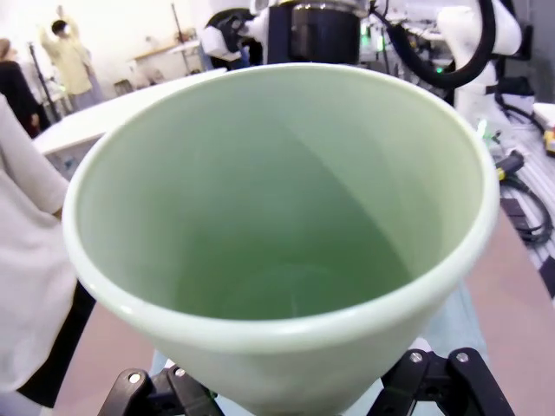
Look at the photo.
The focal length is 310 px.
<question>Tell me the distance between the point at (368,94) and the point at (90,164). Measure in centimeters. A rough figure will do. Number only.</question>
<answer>9</answer>
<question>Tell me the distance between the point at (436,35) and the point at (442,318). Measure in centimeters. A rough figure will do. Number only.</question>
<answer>235</answer>
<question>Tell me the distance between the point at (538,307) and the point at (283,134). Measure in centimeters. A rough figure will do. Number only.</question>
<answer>36</answer>
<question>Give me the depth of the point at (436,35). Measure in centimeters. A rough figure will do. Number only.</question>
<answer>186</answer>
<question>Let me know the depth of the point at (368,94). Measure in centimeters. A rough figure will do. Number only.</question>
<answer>9</answer>
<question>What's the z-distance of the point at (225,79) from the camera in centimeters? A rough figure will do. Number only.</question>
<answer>10</answer>
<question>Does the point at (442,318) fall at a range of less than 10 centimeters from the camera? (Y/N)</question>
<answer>N.</answer>
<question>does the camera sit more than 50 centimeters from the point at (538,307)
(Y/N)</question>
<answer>N.</answer>
